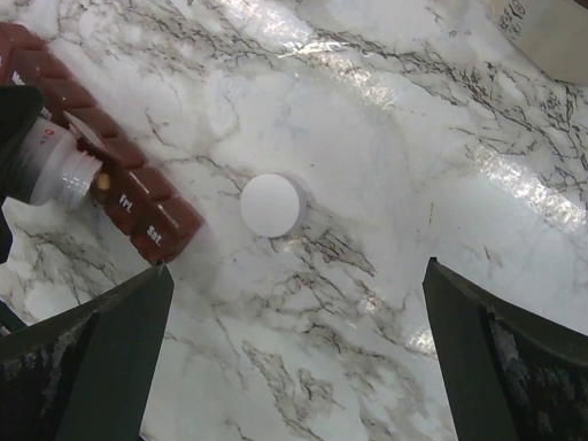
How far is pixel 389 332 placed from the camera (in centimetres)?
26.7

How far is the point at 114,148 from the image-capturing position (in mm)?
291

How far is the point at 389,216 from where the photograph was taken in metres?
0.260

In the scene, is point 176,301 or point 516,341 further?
point 176,301

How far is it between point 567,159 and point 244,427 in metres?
0.259

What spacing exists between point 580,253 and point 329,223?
0.452 feet

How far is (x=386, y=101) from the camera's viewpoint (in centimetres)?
25.5

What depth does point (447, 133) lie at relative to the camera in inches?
9.68

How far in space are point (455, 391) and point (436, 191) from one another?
0.495 feet

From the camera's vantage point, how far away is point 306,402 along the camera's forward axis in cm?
28.9

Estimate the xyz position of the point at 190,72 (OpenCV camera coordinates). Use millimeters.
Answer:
(-67, -95, 293)

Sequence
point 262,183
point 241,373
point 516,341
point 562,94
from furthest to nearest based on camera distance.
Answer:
point 241,373 > point 262,183 > point 562,94 > point 516,341

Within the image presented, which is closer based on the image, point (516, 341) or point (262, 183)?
point (516, 341)

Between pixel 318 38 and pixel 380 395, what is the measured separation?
21.8 cm

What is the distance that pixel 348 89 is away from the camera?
0.261 metres

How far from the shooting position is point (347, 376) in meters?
0.278

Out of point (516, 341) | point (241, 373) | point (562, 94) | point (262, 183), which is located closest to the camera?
point (516, 341)

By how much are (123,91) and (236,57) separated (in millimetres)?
86

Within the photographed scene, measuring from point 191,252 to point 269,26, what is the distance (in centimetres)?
15.2

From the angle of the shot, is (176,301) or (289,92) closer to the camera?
(289,92)

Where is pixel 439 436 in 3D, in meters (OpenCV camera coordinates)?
(0.087, 0.129, 0.263)

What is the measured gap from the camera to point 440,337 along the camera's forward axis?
0.131m

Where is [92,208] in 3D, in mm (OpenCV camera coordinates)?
(-144, -9, 328)
